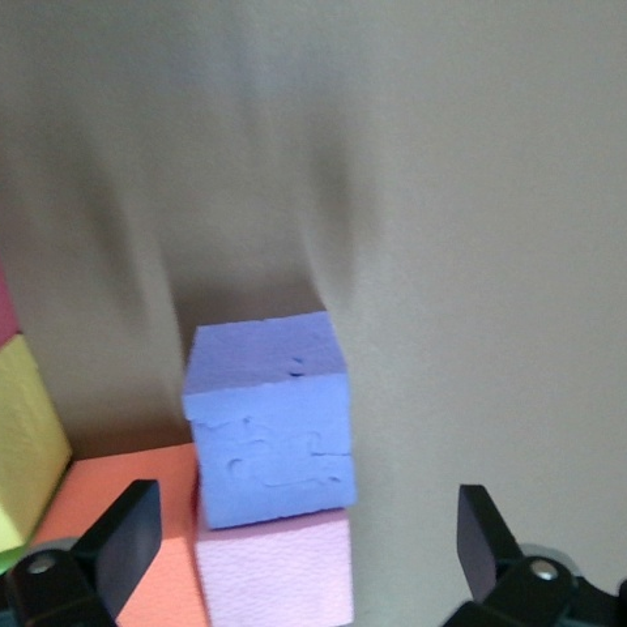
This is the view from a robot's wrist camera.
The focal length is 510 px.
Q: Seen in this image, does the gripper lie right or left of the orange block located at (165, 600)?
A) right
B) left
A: A)
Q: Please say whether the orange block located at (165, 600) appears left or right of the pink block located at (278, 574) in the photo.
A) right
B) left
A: B)
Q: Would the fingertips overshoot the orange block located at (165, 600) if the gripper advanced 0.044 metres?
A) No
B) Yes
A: B)
